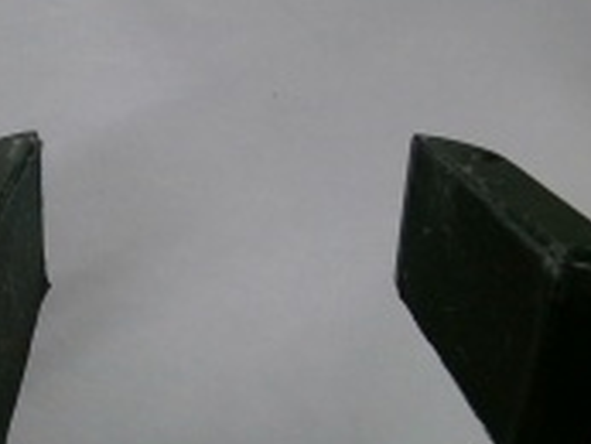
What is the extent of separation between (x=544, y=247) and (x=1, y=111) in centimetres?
11.2

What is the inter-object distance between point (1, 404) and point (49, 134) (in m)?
0.085

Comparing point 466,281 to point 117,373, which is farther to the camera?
point 117,373

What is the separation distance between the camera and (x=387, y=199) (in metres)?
0.187

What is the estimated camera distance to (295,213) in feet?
0.567

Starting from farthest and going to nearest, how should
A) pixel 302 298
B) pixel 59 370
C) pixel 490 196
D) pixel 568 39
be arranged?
1. pixel 568 39
2. pixel 302 298
3. pixel 59 370
4. pixel 490 196

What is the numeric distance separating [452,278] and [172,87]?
0.310 feet

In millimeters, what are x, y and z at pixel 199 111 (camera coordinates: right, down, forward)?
(-22, -26, 171)

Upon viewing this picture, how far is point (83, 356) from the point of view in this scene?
0.454ft

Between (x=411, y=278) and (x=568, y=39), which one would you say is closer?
(x=411, y=278)

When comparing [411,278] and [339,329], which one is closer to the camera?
[411,278]

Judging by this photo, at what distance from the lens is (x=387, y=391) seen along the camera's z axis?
168 millimetres

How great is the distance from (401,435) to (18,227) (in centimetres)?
10.6

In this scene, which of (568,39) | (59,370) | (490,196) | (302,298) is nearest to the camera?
(490,196)

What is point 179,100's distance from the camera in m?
0.169

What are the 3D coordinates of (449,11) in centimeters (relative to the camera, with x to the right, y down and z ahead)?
(4.3, -6.1, 22.5)

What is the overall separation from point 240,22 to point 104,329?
0.087 metres

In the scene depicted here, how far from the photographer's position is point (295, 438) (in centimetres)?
15.4

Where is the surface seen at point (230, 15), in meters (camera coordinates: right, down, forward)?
(-0.017, -0.052, 0.185)

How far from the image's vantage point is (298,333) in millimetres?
162

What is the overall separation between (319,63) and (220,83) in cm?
3.0

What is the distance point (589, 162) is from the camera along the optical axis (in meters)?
0.227

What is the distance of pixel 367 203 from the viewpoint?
7.23 inches
